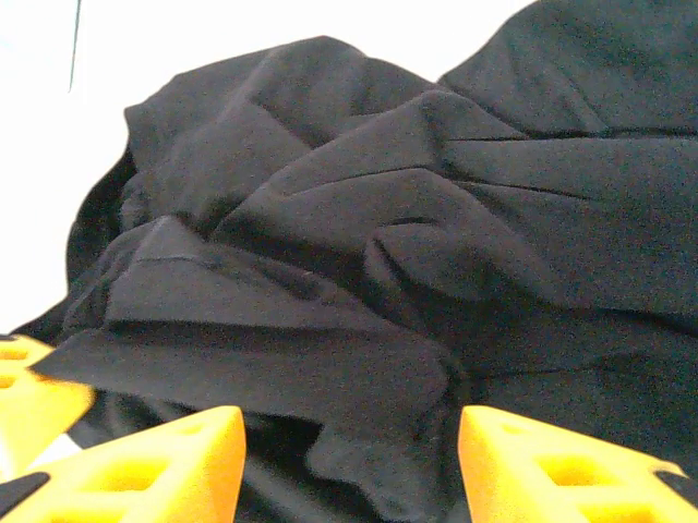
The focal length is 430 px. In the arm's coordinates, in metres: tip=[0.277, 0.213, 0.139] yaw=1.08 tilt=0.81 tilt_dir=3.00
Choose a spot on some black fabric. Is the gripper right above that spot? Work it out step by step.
Black fabric: pixel (335, 244)
Spot straight below the gripper: (405, 417)
Gap right in the image ≈ -0.041 m
Gap up in the image ≈ 0.079 m
Image right, in the arm's axes = (cos(yaw), sin(yaw)) = (cos(1.08), sin(1.08)) = (0.471, 0.882)
Image up, in the arm's axes = (-sin(yaw), cos(yaw)) = (-0.882, 0.471)
Move = gap right × image right + gap up × image up = -0.041 × (0.471, 0.882) + 0.079 × (-0.882, 0.471) = (-0.089, 0.001) m
Goal = tip + move = (0.277, 0.213) + (-0.089, 0.001) = (0.188, 0.214) m
Length of the move = √((-0.089)² + 0.001²) = 0.089 m
Lined up (within 0.02 m)? 0.089 ≥ 0.02, so no
